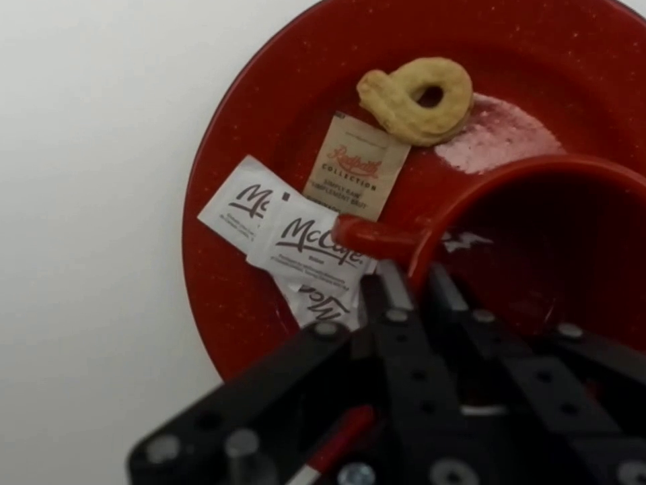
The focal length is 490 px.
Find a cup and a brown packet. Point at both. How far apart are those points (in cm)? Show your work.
Cup: at (563, 240), depth ~ 21.0 cm
Brown packet: at (363, 155), depth ~ 24.8 cm
Gap across the image ~ 9.2 cm
Depth gap = 24.8 - 21.0 = 3.8 cm
Total distance = sqrt(gap across the image**2 + depth gap**2) = sqrt(9.2**2 + 3.8**2) = 10.0 cm
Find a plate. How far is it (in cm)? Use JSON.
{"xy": [572, 61], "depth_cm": 22.0}
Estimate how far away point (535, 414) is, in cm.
8.7
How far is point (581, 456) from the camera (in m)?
0.075
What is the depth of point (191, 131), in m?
0.265
